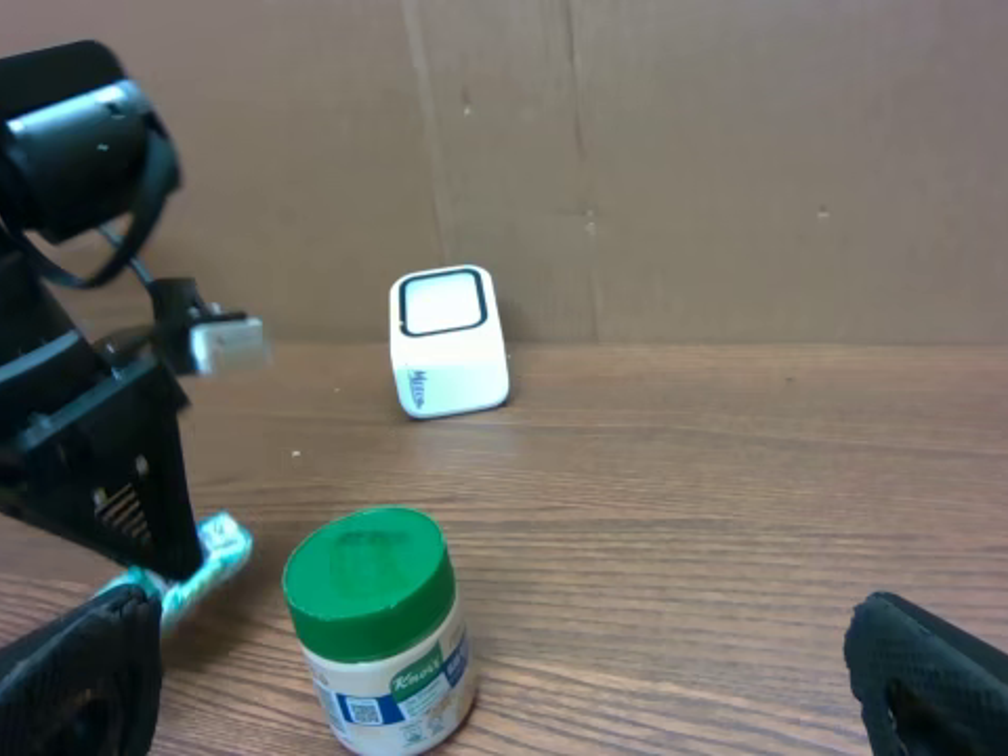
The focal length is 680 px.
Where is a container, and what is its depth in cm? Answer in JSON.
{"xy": [370, 578], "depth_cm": 26.1}
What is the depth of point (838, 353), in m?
0.57
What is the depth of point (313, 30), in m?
0.61
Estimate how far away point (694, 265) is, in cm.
59.6
